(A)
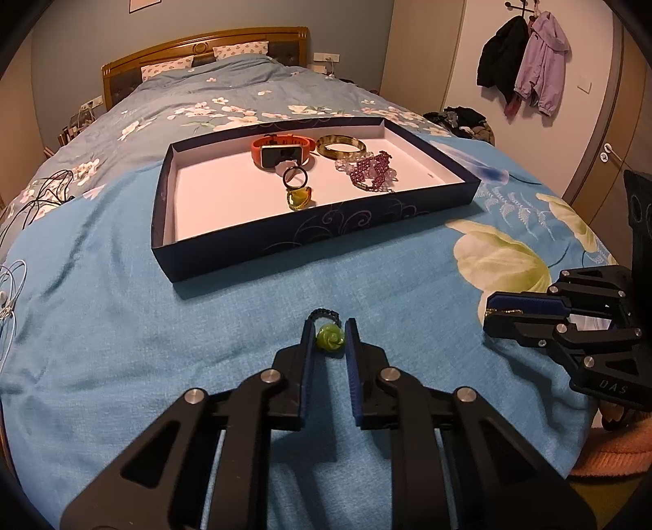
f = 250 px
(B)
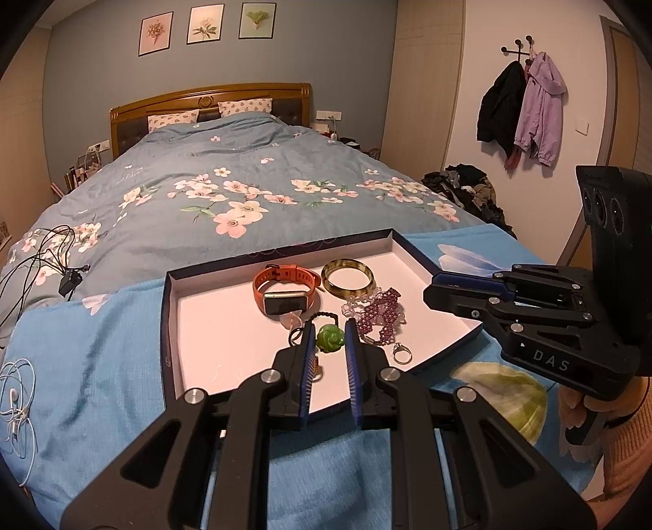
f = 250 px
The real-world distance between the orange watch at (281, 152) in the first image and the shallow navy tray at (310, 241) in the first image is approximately 116 mm.
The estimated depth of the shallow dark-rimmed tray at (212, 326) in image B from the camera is 223 mm.
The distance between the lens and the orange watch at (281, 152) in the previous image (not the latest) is 232 mm.
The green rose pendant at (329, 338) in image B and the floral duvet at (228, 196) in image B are 572 mm apart.
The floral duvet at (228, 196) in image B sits 589 mm from the camera.
